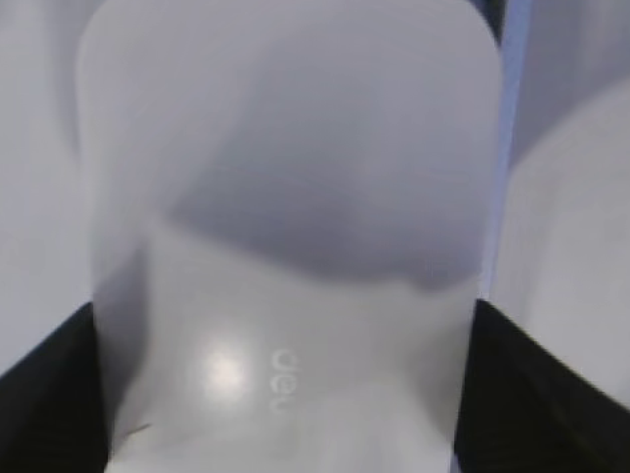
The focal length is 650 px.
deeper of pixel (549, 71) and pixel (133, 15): Pixel (549, 71).
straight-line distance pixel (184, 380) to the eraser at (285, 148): 4.2 centimeters.
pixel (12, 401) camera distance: 8.4 centimeters.
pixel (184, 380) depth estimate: 10.7 centimeters.
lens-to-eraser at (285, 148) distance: 9.6 centimeters.
